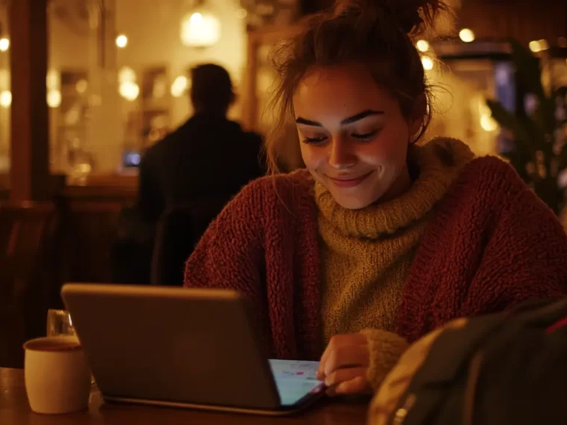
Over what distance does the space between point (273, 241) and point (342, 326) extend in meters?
0.18

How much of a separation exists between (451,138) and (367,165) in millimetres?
271

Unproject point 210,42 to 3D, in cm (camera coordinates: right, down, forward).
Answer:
(-49, -114, 519)

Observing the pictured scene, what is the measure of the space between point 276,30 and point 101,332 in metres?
5.34

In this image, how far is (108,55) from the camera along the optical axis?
726 cm

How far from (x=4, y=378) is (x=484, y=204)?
28.7 inches

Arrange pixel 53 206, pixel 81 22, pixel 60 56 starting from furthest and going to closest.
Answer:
pixel 60 56 > pixel 81 22 > pixel 53 206

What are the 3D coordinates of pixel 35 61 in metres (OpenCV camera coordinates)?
(-1.15, -0.70, 3.61)

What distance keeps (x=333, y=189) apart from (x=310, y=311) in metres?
0.20

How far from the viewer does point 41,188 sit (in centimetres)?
367

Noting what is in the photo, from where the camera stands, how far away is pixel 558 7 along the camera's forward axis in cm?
512

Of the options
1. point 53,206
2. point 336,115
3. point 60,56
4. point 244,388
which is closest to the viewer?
point 244,388

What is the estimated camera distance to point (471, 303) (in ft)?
3.64

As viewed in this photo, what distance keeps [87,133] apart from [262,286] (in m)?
6.24

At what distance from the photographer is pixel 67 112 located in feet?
23.6

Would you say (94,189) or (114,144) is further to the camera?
(114,144)

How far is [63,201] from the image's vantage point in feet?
12.4

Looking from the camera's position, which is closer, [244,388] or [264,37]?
[244,388]

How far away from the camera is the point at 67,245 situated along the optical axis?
380 centimetres

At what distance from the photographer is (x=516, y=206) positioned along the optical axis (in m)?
1.17

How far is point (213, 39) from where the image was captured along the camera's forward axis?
5.22 metres

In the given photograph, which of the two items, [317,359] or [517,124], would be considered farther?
[517,124]

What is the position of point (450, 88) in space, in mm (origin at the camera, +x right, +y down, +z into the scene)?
(328, -244, 1508)
